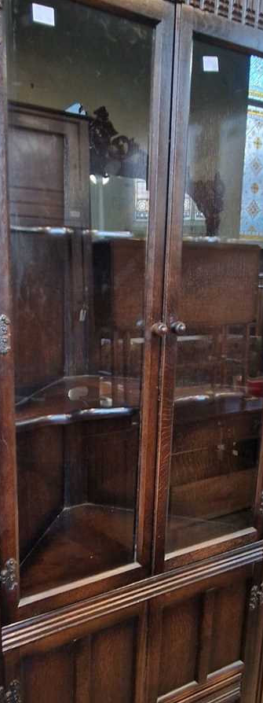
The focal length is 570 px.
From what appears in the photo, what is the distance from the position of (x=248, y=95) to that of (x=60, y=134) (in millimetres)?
370

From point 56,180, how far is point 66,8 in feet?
0.86

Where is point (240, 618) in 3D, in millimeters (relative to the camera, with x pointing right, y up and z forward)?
(255, -624, 1279)

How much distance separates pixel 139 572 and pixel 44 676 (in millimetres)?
254

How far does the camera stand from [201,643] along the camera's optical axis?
3.97 ft

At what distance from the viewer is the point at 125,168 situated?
3.47ft

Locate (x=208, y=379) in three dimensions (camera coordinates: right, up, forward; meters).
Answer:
(0.16, -0.06, 1.20)

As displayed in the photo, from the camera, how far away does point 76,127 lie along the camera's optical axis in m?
1.08

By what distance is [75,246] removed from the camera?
3.62 feet

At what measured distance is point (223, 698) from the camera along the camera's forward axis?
128 cm

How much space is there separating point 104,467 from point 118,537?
0.15 m

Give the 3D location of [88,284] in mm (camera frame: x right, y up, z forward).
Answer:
(-84, 127, 1113)

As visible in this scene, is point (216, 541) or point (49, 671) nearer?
point (49, 671)

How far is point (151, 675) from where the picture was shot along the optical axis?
1.13m

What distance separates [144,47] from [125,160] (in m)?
0.18

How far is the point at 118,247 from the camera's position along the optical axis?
1.07 metres

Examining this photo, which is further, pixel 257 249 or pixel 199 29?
pixel 257 249

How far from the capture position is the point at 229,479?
1276 mm

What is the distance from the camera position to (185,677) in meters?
1.21

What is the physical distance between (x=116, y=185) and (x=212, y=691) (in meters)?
1.12
